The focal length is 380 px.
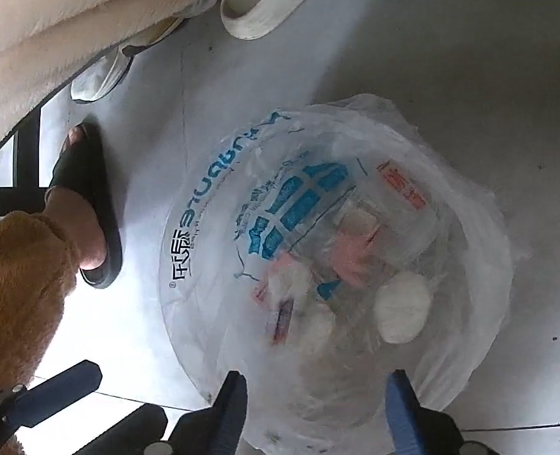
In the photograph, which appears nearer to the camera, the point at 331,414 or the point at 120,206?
the point at 331,414

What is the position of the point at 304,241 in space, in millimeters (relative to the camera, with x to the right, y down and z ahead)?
(25, 14, 388)

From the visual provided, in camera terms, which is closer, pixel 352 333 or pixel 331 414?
pixel 331 414

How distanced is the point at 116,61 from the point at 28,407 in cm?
53.9

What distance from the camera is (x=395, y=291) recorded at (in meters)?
0.329

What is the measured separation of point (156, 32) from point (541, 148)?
1.657 ft

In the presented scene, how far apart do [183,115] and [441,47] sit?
0.333 meters

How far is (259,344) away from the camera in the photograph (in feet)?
1.127

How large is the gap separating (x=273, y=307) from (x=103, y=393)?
46.0 cm

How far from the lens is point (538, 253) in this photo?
29.7cm

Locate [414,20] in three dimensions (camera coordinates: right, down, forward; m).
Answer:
(0.138, -0.234, 0.348)

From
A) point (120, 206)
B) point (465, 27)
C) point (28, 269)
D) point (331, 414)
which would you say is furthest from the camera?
point (120, 206)

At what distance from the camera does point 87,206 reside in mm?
528

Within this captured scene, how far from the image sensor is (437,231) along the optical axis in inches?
11.38

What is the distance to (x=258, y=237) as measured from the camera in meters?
0.399

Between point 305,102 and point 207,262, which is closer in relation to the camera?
point 207,262

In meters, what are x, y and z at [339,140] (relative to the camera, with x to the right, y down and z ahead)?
(0.044, -0.067, 0.281)

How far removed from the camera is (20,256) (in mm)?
372

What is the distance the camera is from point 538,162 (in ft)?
0.971

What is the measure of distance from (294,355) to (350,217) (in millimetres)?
146

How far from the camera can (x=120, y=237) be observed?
552 millimetres

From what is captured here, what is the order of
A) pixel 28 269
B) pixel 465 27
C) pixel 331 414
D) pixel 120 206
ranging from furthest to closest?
1. pixel 120 206
2. pixel 28 269
3. pixel 465 27
4. pixel 331 414

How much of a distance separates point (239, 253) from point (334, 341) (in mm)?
128
